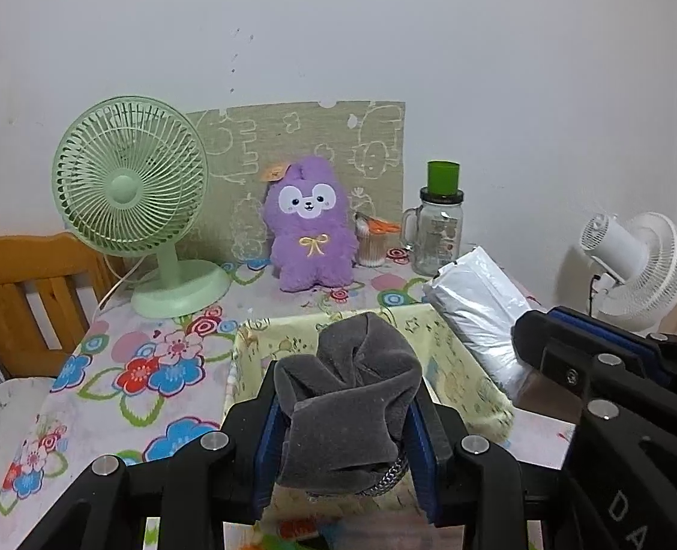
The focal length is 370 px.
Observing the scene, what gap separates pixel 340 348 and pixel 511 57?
2.414 ft

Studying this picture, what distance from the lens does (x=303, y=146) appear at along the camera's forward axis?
0.616 m

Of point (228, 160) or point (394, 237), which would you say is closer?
point (228, 160)

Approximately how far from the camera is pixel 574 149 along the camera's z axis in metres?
0.681

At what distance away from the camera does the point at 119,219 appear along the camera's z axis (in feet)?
1.302

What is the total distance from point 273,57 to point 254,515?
63.5 cm

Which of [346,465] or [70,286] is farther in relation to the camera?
[70,286]

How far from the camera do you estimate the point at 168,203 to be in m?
0.414

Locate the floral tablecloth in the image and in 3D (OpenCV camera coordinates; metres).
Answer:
(146, 386), at (-0.226, 0.131, 0.379)

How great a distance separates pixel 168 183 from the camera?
404mm

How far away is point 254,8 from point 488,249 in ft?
2.185

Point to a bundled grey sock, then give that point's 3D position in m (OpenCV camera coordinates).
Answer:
(350, 398), at (0.003, 0.032, 0.091)

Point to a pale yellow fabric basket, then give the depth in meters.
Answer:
(464,380), 0.284 meters

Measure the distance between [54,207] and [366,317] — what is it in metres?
0.745

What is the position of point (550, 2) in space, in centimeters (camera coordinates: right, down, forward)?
(44.4, -57.5, 51.9)

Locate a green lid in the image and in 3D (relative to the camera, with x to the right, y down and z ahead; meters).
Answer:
(443, 179), at (0.161, -0.147, 0.538)

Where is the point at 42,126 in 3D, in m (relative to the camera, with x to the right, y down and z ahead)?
(-0.566, -0.285, 0.493)

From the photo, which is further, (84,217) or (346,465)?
(84,217)

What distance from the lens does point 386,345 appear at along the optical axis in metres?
0.105

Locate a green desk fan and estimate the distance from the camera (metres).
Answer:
(134, 206), 0.396 metres

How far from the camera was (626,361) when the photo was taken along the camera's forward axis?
79 mm

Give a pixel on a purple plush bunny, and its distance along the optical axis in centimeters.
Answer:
(311, 224), 55.7 centimeters

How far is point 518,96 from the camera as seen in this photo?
2.027ft
